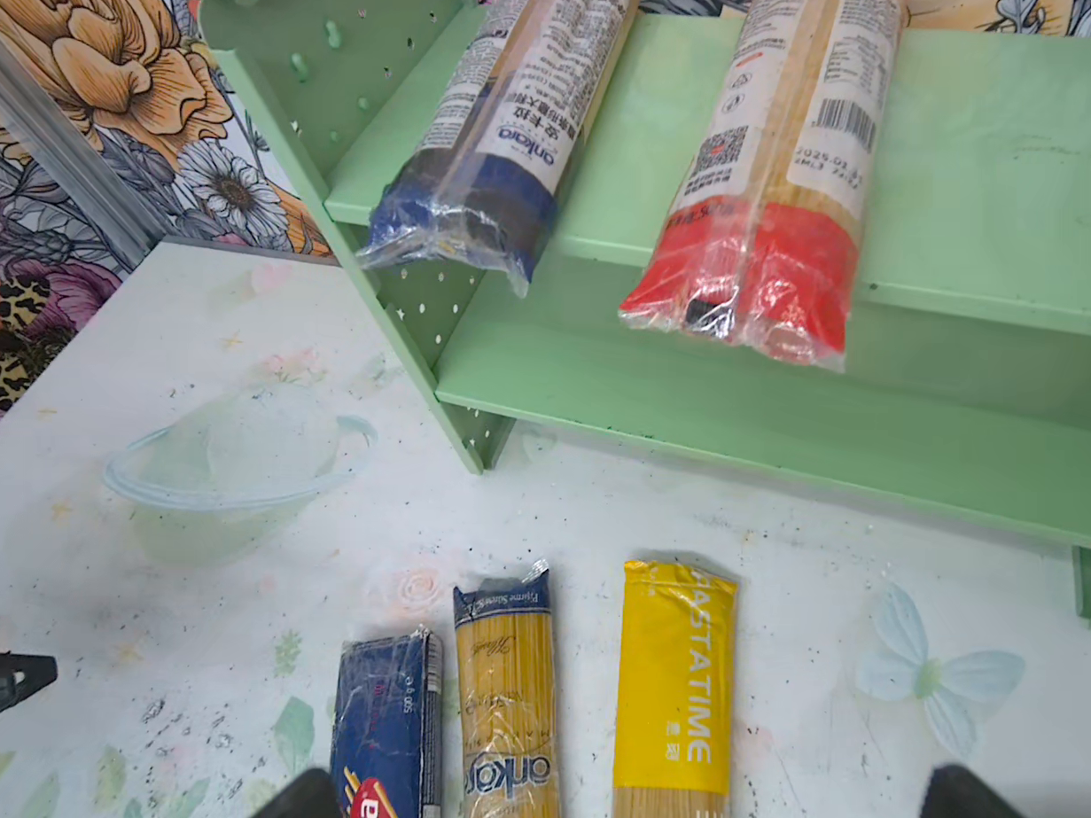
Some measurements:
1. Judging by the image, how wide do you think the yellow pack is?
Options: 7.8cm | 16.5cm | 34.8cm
7.8cm
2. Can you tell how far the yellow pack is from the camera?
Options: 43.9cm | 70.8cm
43.9cm
